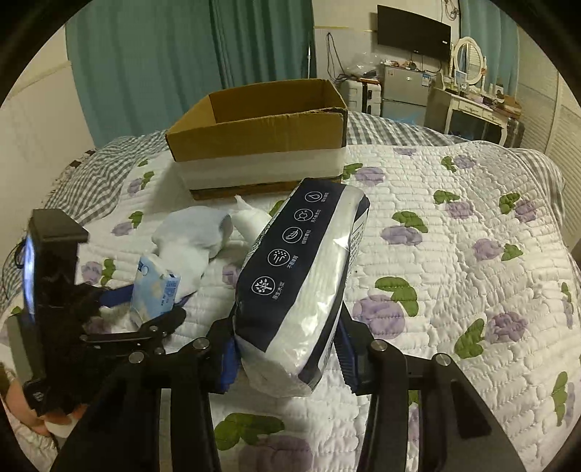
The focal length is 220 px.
- is there an open cardboard box here
(yes/no)
= yes
- distance the point at [279, 286] and the point at [158, 117]
Give it in centimeters. Number only.
= 147.7
